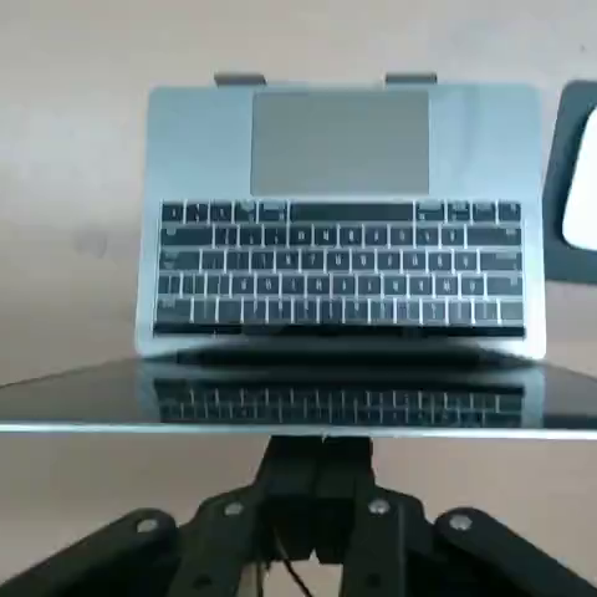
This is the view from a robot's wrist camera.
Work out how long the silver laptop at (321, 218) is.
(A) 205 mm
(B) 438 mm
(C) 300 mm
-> C
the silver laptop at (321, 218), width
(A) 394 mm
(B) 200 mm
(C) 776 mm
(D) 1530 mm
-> B
